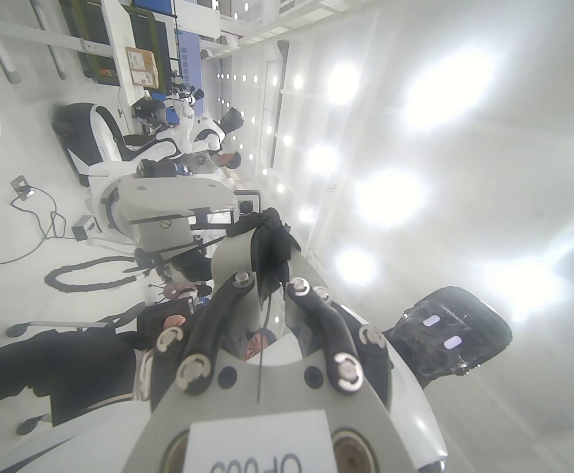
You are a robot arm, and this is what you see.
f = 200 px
- Is it the spot at 100,122 or the spot at 467,58 that's farther from the camera?
- The spot at 467,58.
- Depth-wise, the spot at 213,101 or the spot at 82,224: which comes first?
- The spot at 82,224.
- 23 feet — is the spot at 345,31 closer than that to the camera? (Y/N)
- Y.
- Of the two, the spot at 52,360 and the spot at 310,389, which is closest to the camera?
- The spot at 310,389.
